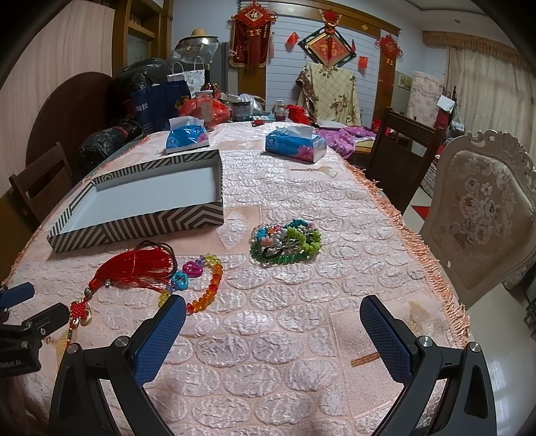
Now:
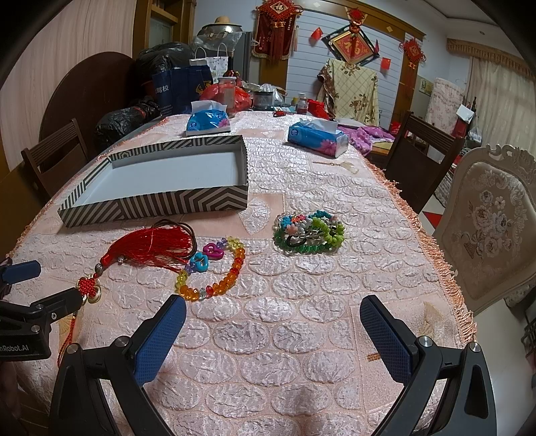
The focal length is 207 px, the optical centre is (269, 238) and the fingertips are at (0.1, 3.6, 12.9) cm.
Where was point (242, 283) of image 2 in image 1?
[220, 298]
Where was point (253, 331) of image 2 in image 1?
[233, 344]
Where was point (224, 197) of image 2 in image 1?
[201, 215]
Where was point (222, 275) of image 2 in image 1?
[202, 292]
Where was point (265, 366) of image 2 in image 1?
[246, 378]
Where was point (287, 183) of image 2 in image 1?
[264, 194]
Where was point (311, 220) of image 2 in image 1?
[286, 230]
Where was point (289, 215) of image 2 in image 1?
[265, 227]
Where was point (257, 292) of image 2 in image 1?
[235, 306]
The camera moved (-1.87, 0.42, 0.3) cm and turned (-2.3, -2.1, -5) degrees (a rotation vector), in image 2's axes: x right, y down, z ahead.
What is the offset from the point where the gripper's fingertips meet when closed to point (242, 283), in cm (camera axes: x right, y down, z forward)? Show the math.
Same point in image 1: (220, 298)
Lens distortion: too large to triangulate
Depth ≈ 19.1 cm
Right of the camera ≈ -2.6 cm
Down from the camera ≈ 4.3 cm
From the fingertips = (right, down, depth) − fingertips = (-2.6, 4.3, 19.1) − (0.1, 3.6, 12.9) = (-2.7, 0.7, 6.2) cm
Between the fingers? no
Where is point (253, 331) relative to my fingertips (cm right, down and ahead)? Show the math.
Same point in image 1: (233, 344)
Lens distortion: too large to triangulate
Depth ≈ 15.5 cm
Right of the camera ≈ -1.3 cm
Down from the camera ≈ 7.5 cm
From the fingertips = (right, down, depth) − fingertips = (-1.3, 7.5, 15.5) − (0.1, 3.6, 12.9) = (-1.4, 3.9, 2.6) cm
Between the fingers? no
